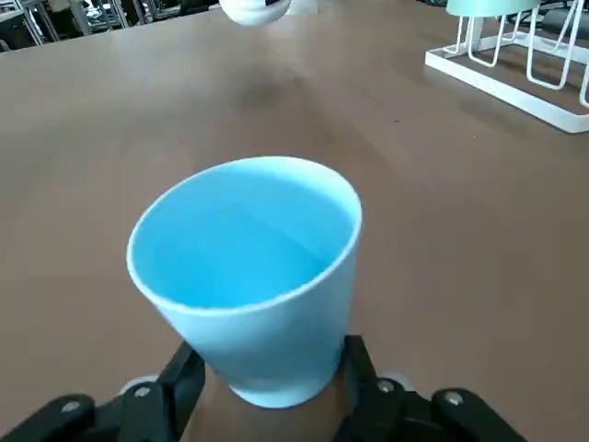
Query: Depth estimate for point (76, 298), please.
A) 215 millimeters B) 122 millimeters
Result: A) 215 millimeters
Query: What's the camera's distance to point (236, 410)?
A) 90 millimeters B) 257 millimeters C) 152 millimeters
Result: C) 152 millimeters
Query: How much farther than point (300, 340) is point (187, 277) from the camera?
A) 30 millimeters B) 60 millimeters
Result: A) 30 millimeters
Query: I need to know: is point (259, 352) over 200 millimeters from the camera?
A) Yes B) No
Result: B) No
Query: Checking: how far is point (144, 125) from my camera right now?
A) 418 millimeters B) 845 millimeters
Result: A) 418 millimeters
